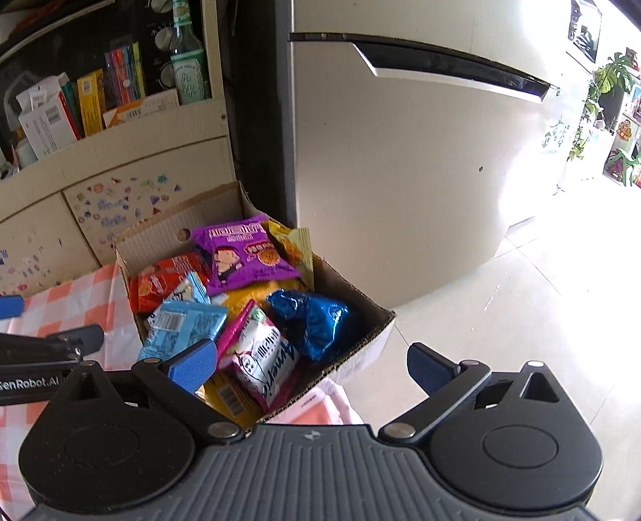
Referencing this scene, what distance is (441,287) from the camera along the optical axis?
0.703m

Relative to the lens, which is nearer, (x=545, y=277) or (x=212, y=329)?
(x=212, y=329)

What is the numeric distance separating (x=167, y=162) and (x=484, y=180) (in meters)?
0.546

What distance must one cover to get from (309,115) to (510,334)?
714 millimetres

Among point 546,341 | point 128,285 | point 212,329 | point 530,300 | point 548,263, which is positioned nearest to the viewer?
point 212,329

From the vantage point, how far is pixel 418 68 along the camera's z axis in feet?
0.978

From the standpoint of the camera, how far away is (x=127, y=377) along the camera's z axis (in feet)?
0.249

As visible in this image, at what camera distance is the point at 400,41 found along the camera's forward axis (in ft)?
0.847

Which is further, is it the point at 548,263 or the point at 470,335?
the point at 548,263

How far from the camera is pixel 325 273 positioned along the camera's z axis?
0.985 ft

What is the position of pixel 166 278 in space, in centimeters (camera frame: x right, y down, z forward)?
(-15.5, 0.5, 29.1)

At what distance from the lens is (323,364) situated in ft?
0.779

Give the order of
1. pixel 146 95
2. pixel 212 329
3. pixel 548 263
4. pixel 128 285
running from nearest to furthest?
pixel 212 329 < pixel 128 285 < pixel 146 95 < pixel 548 263

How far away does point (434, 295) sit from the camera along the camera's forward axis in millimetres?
736

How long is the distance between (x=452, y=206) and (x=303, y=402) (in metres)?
0.446

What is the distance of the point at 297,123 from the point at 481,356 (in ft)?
2.093

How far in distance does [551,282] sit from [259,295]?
0.991m

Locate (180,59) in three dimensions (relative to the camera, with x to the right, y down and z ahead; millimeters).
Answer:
(-181, -293, 299)

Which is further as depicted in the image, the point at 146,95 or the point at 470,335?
the point at 470,335

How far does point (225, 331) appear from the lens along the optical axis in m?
0.227

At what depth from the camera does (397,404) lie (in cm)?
54.5

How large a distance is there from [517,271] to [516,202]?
1.035 ft

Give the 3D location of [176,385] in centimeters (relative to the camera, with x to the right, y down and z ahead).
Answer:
(-3.8, 3.1, 7.3)
